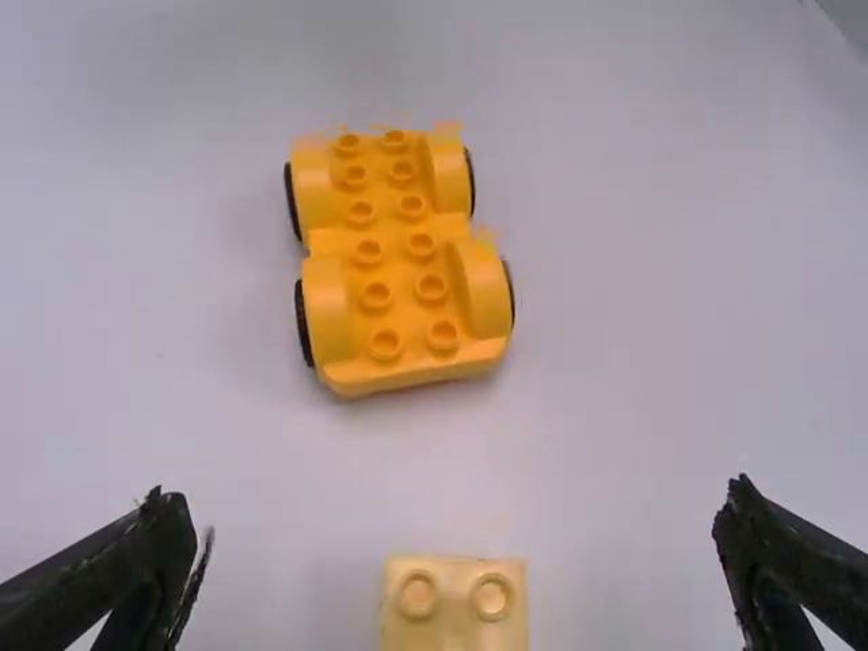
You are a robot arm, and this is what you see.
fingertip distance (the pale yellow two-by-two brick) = 1.3 inches.
